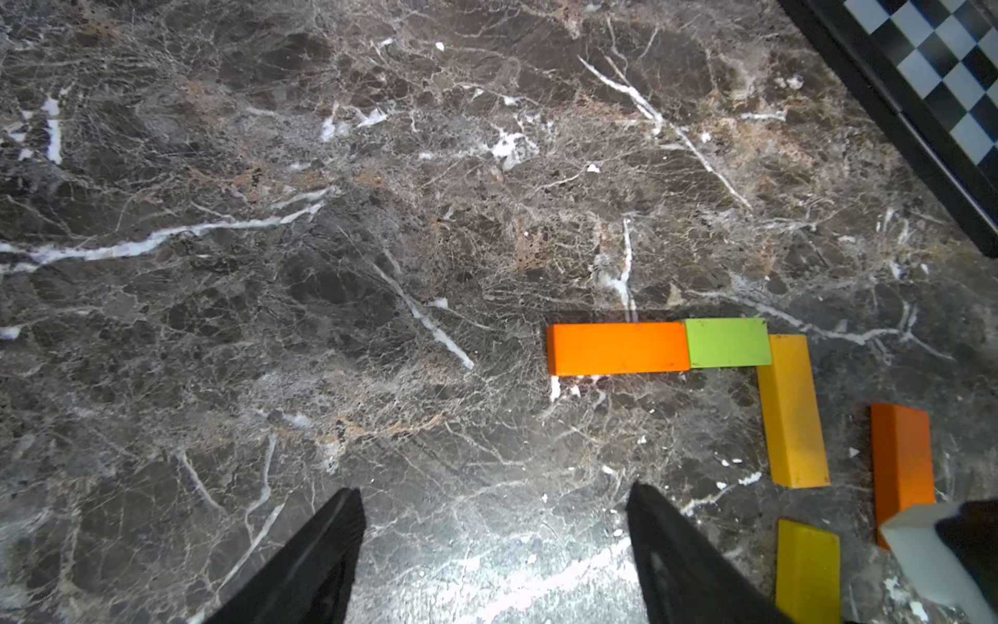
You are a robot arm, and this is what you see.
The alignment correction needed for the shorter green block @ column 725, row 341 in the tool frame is 15.3 cm right and 3.5 cm down.
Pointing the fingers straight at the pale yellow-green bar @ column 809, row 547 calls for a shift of 19.4 cm right and 13.2 cm down.
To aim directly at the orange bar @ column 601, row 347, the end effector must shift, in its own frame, down.
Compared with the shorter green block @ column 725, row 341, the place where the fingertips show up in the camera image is lower.
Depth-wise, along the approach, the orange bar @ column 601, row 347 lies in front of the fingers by 11.7 cm.
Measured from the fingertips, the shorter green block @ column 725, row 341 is 20.4 cm away.
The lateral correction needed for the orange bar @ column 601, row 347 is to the right.
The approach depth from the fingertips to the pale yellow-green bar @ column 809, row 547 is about 6.4 cm.
